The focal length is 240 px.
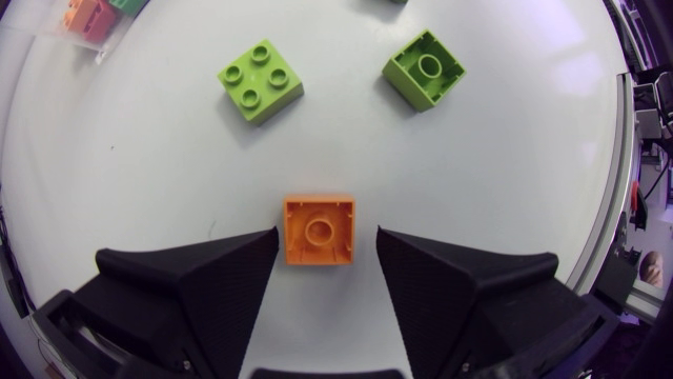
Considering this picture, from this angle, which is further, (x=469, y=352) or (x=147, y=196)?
(x=147, y=196)

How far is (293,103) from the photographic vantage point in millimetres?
124

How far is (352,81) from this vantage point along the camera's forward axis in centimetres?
12.4

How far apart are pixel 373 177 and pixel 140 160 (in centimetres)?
14.9

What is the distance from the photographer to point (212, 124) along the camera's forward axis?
0.123 m

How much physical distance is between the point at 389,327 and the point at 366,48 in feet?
0.584

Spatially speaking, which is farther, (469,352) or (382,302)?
(382,302)

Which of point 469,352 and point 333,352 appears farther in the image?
point 333,352

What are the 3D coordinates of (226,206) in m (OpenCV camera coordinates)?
(-0.057, 0.020, 0.126)

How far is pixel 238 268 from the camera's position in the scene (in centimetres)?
7.0

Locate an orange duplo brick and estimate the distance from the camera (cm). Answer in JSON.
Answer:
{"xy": [319, 230], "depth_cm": 11.1}

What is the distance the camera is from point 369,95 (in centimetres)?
12.5

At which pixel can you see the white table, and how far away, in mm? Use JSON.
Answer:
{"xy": [126, 179], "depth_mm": 123}

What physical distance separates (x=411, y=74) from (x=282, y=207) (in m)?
0.099

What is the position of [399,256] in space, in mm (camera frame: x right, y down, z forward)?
(28, 33, 87)

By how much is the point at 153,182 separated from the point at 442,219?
0.182m

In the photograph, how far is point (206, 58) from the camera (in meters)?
0.121

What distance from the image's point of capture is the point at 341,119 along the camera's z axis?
0.125m

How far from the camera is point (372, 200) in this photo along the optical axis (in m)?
0.128
